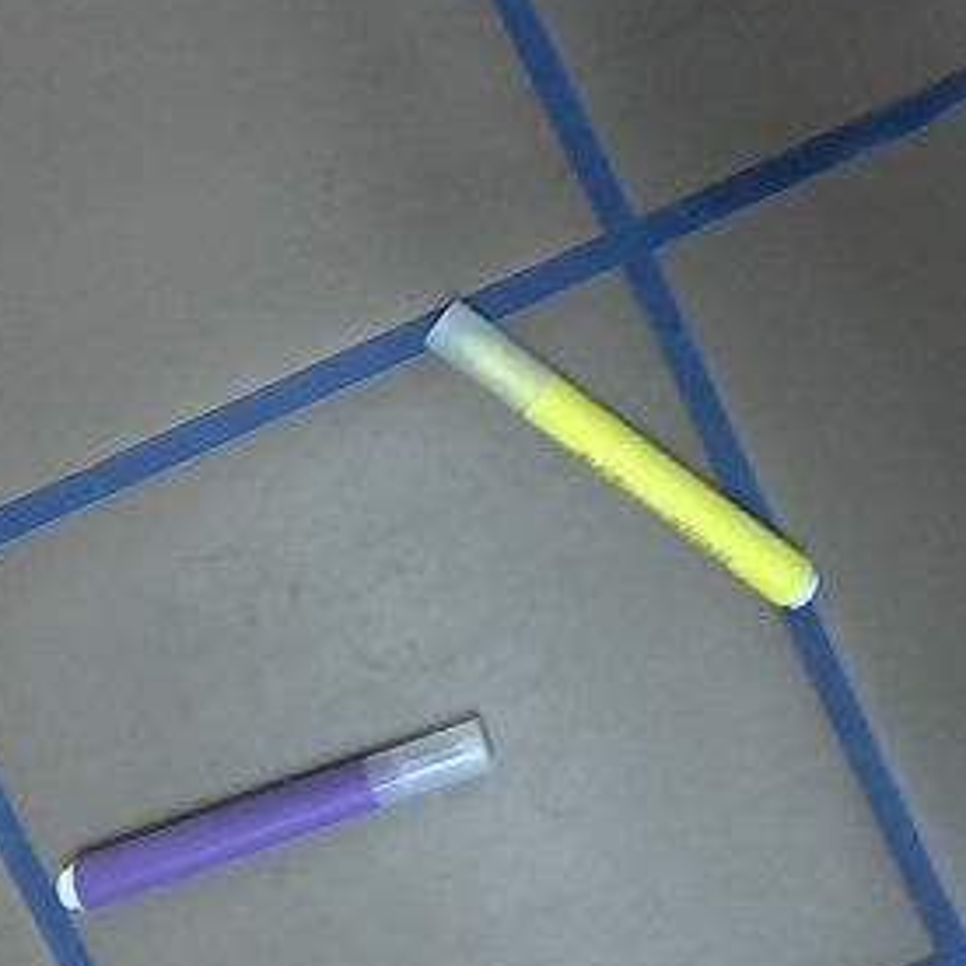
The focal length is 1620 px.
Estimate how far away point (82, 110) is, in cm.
46.4
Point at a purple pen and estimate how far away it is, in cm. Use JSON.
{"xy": [390, 775], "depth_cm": 48.0}
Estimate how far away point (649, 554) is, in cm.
47.8
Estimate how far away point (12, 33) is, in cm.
46.1
